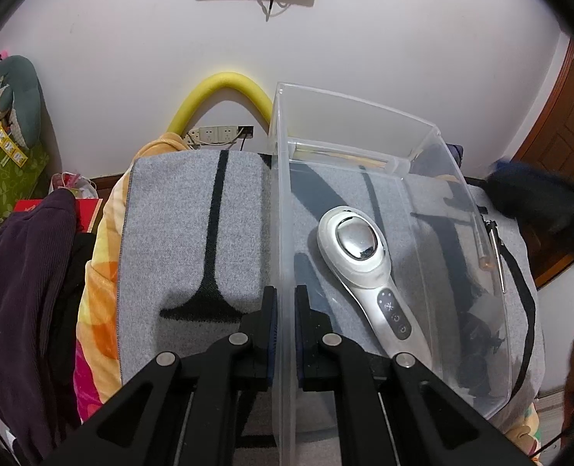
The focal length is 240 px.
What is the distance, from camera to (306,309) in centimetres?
9.3

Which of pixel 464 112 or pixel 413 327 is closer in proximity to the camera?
pixel 413 327

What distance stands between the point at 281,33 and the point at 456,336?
97.2 cm

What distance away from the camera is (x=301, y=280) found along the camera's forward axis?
0.549ft

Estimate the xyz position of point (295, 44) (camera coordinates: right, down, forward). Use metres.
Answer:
(0.029, -0.712, 0.690)

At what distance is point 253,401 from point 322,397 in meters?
0.046

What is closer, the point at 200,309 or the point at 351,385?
the point at 351,385

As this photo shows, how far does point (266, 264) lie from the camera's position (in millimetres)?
172

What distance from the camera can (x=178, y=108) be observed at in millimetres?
824

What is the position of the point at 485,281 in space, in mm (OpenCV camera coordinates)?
(148, 36, 127)

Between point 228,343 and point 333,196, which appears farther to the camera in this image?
point 333,196

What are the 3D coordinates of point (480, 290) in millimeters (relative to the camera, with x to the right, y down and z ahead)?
(146, 44, 131)

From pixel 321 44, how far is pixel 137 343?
101.4 centimetres

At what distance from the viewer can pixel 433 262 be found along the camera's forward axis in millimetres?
189

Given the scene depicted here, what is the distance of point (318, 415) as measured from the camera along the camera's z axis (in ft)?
0.404

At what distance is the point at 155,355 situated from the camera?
0.124 m

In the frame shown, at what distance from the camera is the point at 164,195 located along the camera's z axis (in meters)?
0.175

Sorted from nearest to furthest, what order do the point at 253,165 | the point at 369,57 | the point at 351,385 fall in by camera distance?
the point at 351,385, the point at 253,165, the point at 369,57

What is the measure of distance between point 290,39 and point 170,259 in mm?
906

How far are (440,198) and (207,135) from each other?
1020mm

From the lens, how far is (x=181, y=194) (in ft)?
0.581

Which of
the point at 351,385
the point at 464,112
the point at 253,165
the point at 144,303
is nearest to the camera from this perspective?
the point at 351,385

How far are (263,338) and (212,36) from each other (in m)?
0.948
